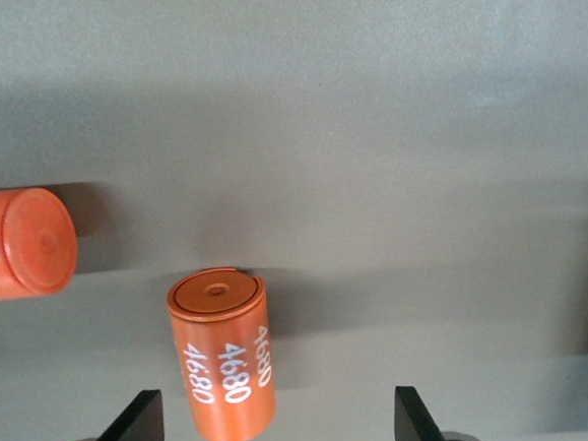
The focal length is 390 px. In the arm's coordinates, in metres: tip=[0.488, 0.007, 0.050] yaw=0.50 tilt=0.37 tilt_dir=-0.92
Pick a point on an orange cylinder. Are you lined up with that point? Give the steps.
Orange cylinder: pixel (222, 357)
Going straight down, the gripper lands at: (280, 313)
Offset right in the image ≈ -0.026 m
Offset up in the image ≈ 0.007 m (measured parallel to the ground, though from here the point appears below the landing spot)
Image right, in the arm's axes = (cos(yaw), sin(yaw)) = (cos(0.50), sin(0.50)) = (0.878, 0.479)
Image up, in the arm's axes = (-sin(yaw), cos(yaw)) = (-0.479, 0.878)
Move = offset right × image right + offset up × image up = -0.026 × (0.878, 0.479) + 0.007 × (-0.479, 0.878) = (-0.026, -0.006) m
Goal = tip + move = (0.488, 0.007) + (-0.026, -0.006) = (0.462, 0.001) m
Distance to move = √((-0.026)² + (-0.006)²) = 0.027 m
Lined up (within 0.02 m)? 0.027 ≥ 0.02, so no
